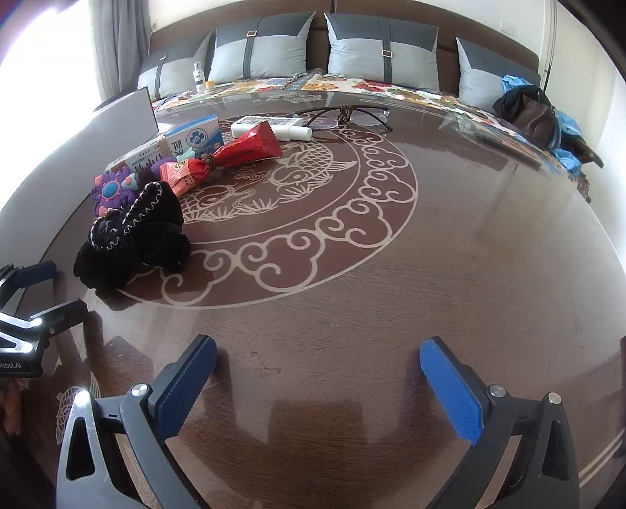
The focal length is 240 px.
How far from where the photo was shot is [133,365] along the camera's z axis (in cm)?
10.2

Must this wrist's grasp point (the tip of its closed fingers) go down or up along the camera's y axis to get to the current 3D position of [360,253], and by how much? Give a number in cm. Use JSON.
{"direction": "up", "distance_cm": 4.6}

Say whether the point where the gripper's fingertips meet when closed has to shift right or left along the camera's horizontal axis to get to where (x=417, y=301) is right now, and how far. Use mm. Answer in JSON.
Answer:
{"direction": "right", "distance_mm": 56}

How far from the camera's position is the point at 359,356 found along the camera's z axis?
4.40 inches

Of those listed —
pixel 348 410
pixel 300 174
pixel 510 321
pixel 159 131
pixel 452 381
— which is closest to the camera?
pixel 452 381

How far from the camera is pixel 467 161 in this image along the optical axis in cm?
24.1

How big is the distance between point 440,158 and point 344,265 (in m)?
0.205

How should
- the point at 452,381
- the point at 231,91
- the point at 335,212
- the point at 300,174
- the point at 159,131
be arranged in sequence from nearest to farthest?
the point at 452,381 → the point at 335,212 → the point at 300,174 → the point at 159,131 → the point at 231,91

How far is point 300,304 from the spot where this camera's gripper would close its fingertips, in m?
0.020

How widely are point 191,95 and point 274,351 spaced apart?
1269 mm

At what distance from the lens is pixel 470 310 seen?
0.408 feet

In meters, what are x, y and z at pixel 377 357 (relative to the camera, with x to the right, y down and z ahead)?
(0.030, 0.044, 0.111)

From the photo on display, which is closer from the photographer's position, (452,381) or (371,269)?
(452,381)

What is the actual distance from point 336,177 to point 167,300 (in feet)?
0.542

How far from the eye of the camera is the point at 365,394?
0.329 ft

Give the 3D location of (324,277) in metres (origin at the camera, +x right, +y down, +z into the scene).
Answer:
(0.004, 0.005, 0.139)

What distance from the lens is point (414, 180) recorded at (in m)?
0.203

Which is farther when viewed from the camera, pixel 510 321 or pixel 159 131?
pixel 159 131

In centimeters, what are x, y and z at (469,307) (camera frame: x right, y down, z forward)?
(9.4, 2.4, 12.6)

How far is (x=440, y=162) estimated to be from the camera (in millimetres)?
230

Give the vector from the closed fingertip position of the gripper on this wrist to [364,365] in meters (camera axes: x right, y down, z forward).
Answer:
(0.022, 0.011, -0.021)

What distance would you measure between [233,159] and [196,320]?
0.507ft

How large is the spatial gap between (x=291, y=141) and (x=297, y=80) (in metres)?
0.869

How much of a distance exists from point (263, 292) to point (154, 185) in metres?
0.092

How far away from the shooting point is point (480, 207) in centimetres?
18.5

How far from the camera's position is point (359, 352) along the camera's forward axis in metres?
0.113

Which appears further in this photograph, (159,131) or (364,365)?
(159,131)
